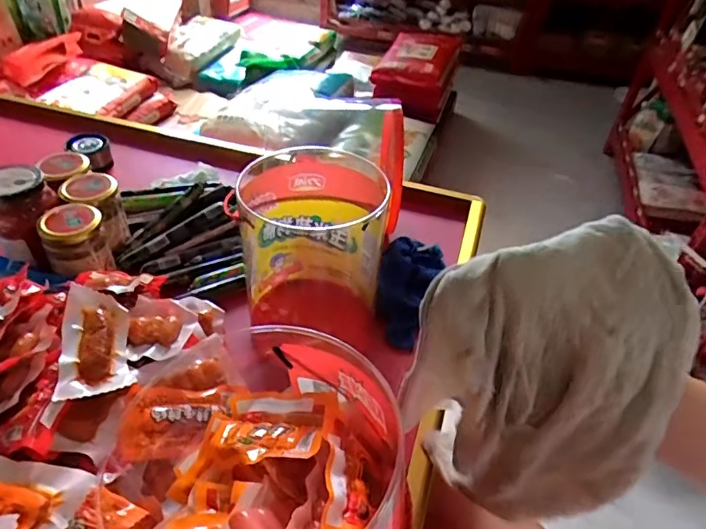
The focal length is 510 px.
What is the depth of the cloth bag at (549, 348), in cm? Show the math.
Edges: (582, 224), (580, 514)
Real span ≈ 19.3 cm
Span in pixels = √((582 − 580)² + (514 − 224)²) = 290 px
Depth = focal length × real span / span in pixels = 510 × 19.3 / 290 = 33.9 cm
